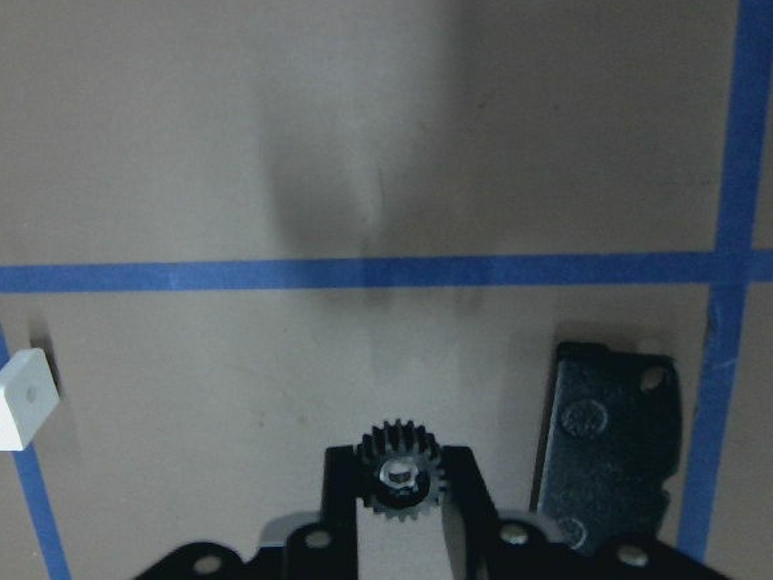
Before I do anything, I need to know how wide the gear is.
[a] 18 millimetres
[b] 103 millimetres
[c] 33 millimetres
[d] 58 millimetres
[a] 18 millimetres
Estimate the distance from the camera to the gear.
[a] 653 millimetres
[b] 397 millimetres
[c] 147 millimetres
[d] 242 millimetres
[c] 147 millimetres
